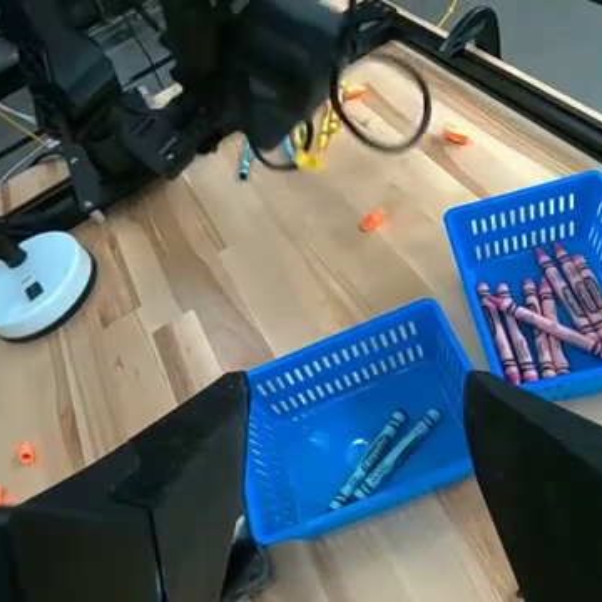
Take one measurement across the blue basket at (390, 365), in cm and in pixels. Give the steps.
True size ≈ 11.5 cm
Opposite edges: (318, 342), (386, 508)
Size in pixels = sqrt((386 - 318)^2 + (508 - 342)^2) = 179 px
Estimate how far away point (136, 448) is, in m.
0.071
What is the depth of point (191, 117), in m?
0.445
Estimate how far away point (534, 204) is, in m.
0.391
